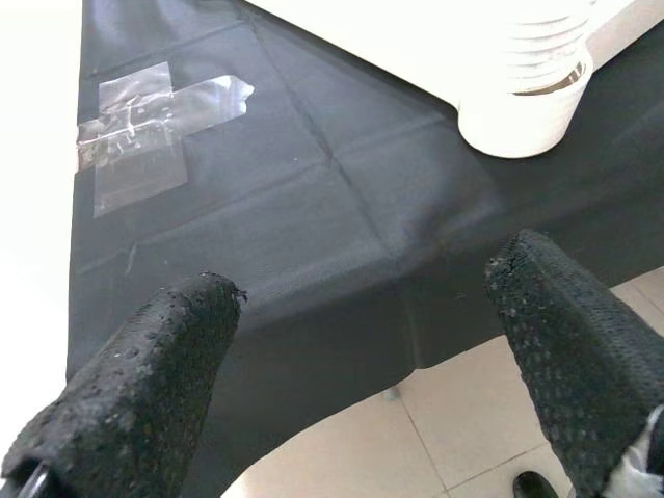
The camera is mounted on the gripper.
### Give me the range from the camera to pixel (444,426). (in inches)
About 31.4 inches.

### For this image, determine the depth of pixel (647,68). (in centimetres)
About 22.2 centimetres.

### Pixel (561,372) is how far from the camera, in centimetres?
About 7.3 centimetres.

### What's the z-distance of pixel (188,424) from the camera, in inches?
About 2.9 inches.

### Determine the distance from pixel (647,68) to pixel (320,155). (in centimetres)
About 18.1 centimetres.

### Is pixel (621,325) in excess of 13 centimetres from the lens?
Nope.

